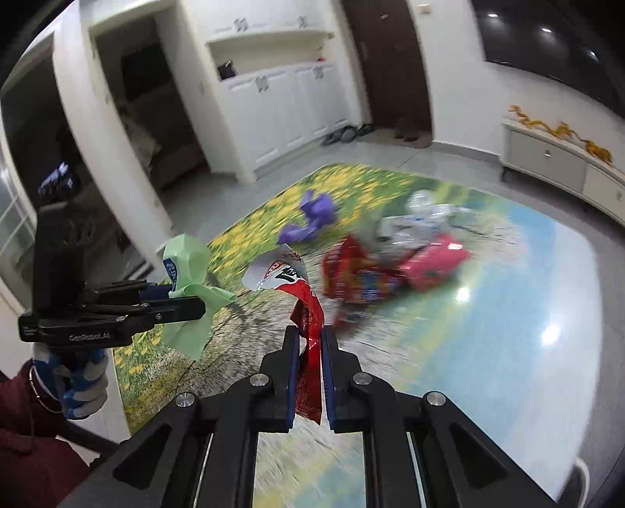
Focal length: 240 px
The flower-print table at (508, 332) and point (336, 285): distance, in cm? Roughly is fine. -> Approximately 17 cm.
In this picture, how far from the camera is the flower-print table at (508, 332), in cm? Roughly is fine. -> Approximately 16 cm.
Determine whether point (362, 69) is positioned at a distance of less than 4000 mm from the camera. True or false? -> True.
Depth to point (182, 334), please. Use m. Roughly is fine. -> Approximately 0.17 m.
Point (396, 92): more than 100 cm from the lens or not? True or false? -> True.
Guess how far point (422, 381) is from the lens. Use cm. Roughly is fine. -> Approximately 16 cm.
